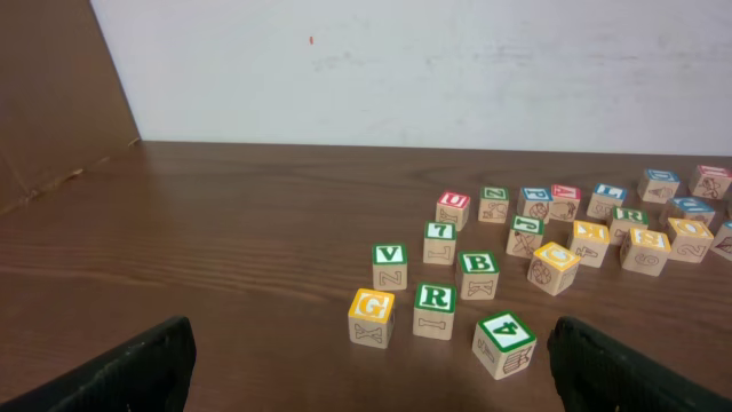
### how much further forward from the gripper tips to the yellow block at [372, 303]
6.0 inches

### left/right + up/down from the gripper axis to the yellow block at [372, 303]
right 0.1 inches, down 4.7 inches

